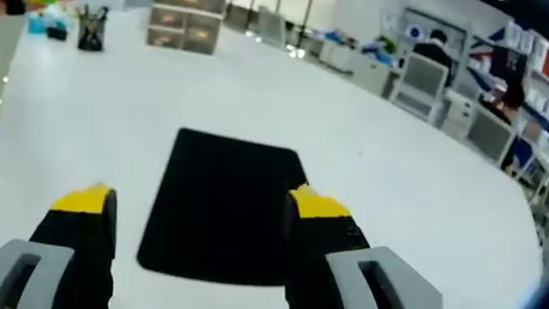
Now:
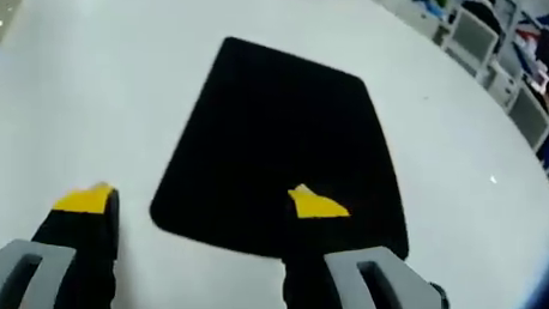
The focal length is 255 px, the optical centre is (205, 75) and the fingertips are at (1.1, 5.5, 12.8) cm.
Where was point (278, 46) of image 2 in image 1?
[224, 132]
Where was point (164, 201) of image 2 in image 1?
[146, 252]
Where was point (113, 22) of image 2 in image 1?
[87, 115]
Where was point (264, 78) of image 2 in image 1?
[212, 163]
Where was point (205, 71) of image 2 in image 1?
[164, 164]
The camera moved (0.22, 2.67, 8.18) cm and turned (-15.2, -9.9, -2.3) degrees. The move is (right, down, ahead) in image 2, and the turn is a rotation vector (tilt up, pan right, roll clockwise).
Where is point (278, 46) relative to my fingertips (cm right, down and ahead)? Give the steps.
Same point in image 1: (224, 132)
Lens distortion: too large to triangulate
Depth ≈ 34.0 cm
Right of the camera ≈ 10.2 cm
Down from the camera ≈ -4.0 cm
From the fingertips = (right, down, depth) − fingertips = (10.2, -4.0, 34.0) − (1.1, 5.5, 12.8) = (9.1, -9.5, 21.2) cm
Between the fingers? no
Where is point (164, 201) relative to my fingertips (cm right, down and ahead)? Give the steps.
Same point in image 1: (146, 252)
Lens distortion: too large to triangulate
Depth ≈ 14.4 cm
Right of the camera ≈ -2.5 cm
Down from the camera ≈ 7.9 cm
From the fingertips = (right, down, depth) − fingertips = (-2.5, 7.9, 14.4) − (1.1, 5.5, 12.8) = (-3.6, 2.4, 1.6) cm
Between the fingers? no
